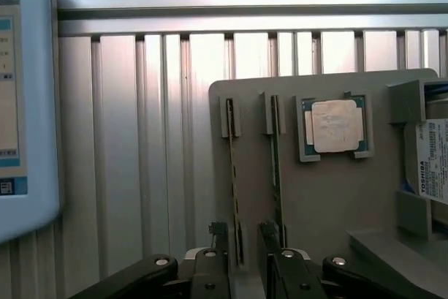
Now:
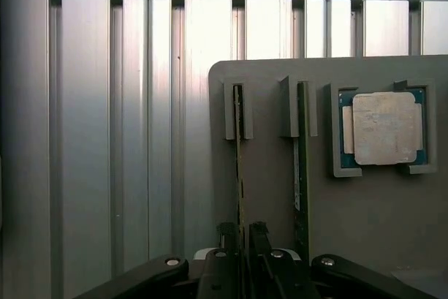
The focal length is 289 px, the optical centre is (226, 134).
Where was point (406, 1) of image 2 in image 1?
[352, 32]
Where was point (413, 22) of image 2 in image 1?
[359, 45]
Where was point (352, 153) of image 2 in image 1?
[313, 144]
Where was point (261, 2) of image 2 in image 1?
[245, 36]
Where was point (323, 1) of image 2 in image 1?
[291, 33]
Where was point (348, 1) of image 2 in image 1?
[310, 33]
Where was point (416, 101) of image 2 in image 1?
[358, 106]
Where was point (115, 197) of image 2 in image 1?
[142, 181]
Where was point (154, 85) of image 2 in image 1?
[169, 99]
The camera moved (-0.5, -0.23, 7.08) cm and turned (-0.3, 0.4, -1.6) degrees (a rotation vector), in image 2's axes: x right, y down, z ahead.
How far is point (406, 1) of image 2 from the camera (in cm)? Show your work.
In image 1: (352, 32)
Lens distortion: small
Corrected for the turn = (352, 32) rotated by (0.3, -0.4, 1.6) degrees = (353, 34)
Disparity in x = 353 - 406 = -53 px
Pixels from centre = 353 - 226 = 127 px
Depth = (focal length * move right - pixels from centre * move ahead) / disparity = (289 * (-0.5) - 127 * 7.08) / (-53) = (-144.5 - 899.16) / (-53) = -1043.66 / (-53) = 19.7 cm
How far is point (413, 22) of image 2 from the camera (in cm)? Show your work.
In image 1: (359, 45)
Lens distortion: small
Corrected for the turn = (359, 45) rotated by (0.3, -0.4, 1.6) degrees = (359, 47)
Disparity in x = 359 - 413 = -54 px
Pixels from centre = 359 - 226 = 133 px
Depth = (focal length * move right - pixels from centre * move ahead) / disparity = (289 * (-0.5) - 133 * 7.08) / (-54) = (-144.5 - 941.64) / (-54) = -1086.14 / (-54) = 20.1 cm
